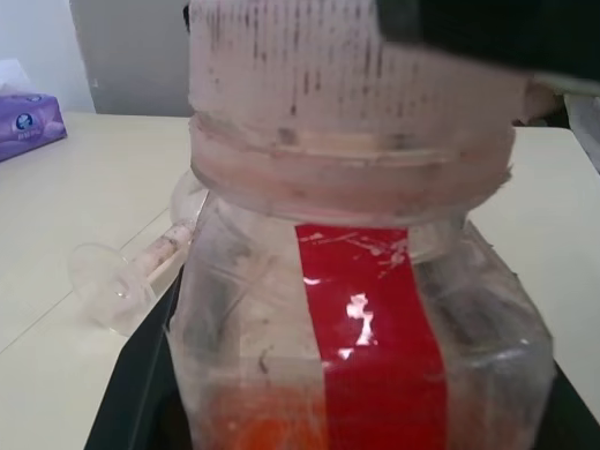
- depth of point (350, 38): 60mm.
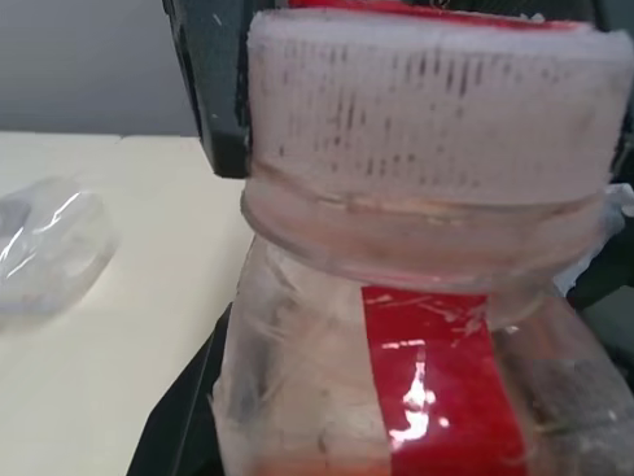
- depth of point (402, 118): 56mm.
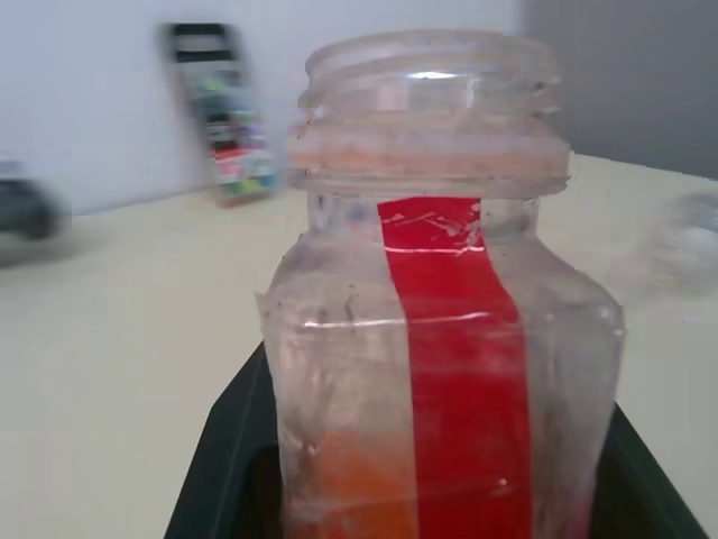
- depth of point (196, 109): 507mm.
